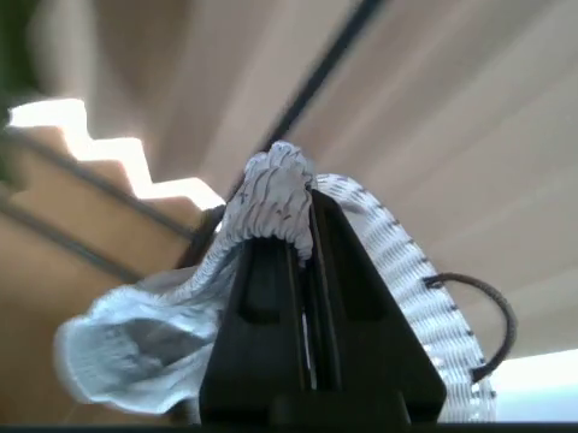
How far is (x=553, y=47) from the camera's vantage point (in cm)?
53.6

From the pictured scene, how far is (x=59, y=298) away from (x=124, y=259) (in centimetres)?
14.8

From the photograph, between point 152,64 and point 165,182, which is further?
point 165,182

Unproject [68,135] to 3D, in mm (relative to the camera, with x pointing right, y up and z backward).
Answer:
(-511, 188, -880)

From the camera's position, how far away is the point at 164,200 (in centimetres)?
92.8

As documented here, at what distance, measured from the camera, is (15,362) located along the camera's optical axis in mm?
690

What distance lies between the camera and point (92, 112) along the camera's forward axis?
2.823 ft

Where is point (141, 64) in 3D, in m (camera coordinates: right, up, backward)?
(-0.282, 0.291, -0.736)

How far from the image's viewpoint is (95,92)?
813mm

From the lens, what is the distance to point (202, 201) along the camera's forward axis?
96.8cm

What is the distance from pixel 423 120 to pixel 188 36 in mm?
419

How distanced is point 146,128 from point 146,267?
1.028 ft

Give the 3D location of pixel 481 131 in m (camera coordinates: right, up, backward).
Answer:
(0.312, 0.138, -0.658)

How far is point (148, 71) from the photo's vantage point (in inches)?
29.30

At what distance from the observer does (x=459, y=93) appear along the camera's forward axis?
615mm

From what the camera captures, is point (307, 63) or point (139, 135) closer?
point (307, 63)

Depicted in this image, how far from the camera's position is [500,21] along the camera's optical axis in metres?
0.53

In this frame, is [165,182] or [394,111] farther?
[165,182]

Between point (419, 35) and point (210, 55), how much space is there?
0.34 metres

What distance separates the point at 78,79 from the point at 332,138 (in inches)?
21.28

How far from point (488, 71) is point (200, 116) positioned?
52.1 centimetres
